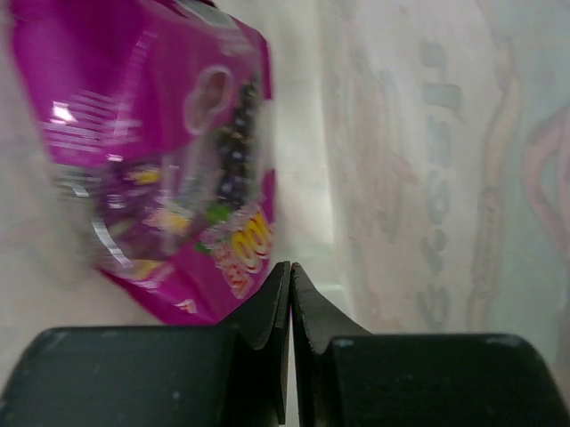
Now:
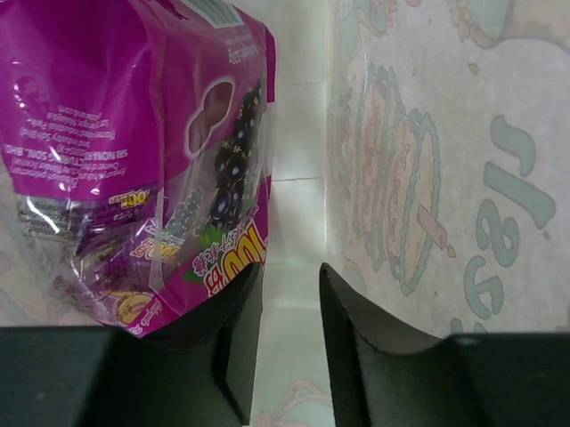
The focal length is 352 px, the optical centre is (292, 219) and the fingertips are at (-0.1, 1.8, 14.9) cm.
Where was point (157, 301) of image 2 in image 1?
[168, 264]
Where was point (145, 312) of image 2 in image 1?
[157, 271]
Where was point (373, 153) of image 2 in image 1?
[359, 129]
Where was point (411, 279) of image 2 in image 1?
[393, 225]
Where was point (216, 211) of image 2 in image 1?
[220, 191]
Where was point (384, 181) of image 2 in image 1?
[368, 149]
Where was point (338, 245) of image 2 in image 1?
[343, 230]
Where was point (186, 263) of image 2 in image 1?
[194, 236]
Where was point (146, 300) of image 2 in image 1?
[159, 262]
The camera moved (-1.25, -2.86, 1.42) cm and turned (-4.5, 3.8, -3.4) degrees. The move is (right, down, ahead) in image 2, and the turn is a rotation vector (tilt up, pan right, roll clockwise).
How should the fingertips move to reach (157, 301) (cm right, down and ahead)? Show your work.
In image 1: (168, 264)
Lens distortion: small
Without the rotation = (168, 264) rotated by (4.5, -3.8, 3.4) degrees = (140, 229)
Shift in y = 229 - 301 = -72 px
Pixels from centre = 229 - 219 = 10 px
Depth = (focal length · move down - pixels from centre · move ahead) / shift = (352 · (-2.86) - 10 · 1.42) / (-72) = (-1006.72 - 14.2) / (-72) = -1020.92 / (-72) = 14.2 cm
Right of the camera = (x - centre x) · depth / focal length = (157 - 292) · 14.2 / 352 = -5.4 cm
Down from the camera = (y - centre y) · depth / focal length = (301 - 219) · 14.2 / 352 = 3.3 cm
Offset = (right, down, depth) - fingertips = (-5.4, 3.3, 14.2) - (-0.1, 1.8, 14.9) = (-5.3, 1.5, -0.7) cm
Between the fingers? no
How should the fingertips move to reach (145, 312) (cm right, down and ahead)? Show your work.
In image 1: (157, 271)
Lens distortion: small
Without the rotation = (157, 271) rotated by (4.5, -3.8, 3.4) degrees = (129, 235)
Shift in y = 235 - 312 = -77 px
Pixels from centre = 235 - 219 = 16 px
Depth = (focal length · move down - pixels from centre · move ahead) / shift = (352 · (-2.86) - 16 · 1.42) / (-77) = (-1006.72 - 22.72) / (-77) = -1029.44 / (-77) = 13.4 cm
Right of the camera = (x - centre x) · depth / focal length = (145 - 292) · 13.4 / 352 = -5.6 cm
Down from the camera = (y - centre y) · depth / focal length = (312 - 219) · 13.4 / 352 = 3.5 cm
Offset = (right, down, depth) - fingertips = (-5.6, 3.5, 13.4) - (-0.1, 1.8, 14.9) = (-5.5, 1.7, -1.5) cm
Between the fingers? no
